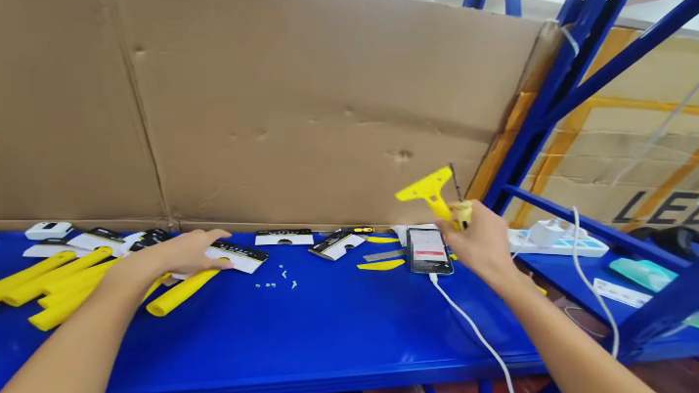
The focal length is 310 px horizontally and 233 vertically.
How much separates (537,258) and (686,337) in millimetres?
269

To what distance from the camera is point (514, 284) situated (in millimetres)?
347

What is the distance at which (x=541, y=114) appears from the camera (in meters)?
0.604

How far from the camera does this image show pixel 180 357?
0.342 meters

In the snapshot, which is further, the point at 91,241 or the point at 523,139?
the point at 523,139

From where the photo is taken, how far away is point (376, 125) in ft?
1.909

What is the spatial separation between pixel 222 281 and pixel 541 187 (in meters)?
0.714

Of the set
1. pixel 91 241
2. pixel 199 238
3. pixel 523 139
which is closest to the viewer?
pixel 199 238

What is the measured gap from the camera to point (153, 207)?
0.602 m

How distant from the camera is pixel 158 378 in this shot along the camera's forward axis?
322 mm

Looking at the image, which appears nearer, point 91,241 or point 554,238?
point 91,241

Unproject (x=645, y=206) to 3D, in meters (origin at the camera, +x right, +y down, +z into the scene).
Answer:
(0.791, 0.046, 0.859)

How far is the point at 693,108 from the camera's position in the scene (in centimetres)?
68.9

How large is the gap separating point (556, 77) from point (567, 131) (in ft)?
0.458

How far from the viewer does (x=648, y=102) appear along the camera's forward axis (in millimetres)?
646

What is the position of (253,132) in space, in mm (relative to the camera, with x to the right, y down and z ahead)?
(-164, -137, 539)

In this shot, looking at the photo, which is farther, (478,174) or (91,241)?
(478,174)

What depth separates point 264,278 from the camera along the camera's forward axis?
18.74 inches

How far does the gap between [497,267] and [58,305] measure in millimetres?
555

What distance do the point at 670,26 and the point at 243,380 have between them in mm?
809

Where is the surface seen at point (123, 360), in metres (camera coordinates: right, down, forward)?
(-0.270, 0.259, 0.324)

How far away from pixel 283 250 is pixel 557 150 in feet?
2.027

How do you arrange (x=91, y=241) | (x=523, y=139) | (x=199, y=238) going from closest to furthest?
(x=199, y=238) < (x=91, y=241) < (x=523, y=139)
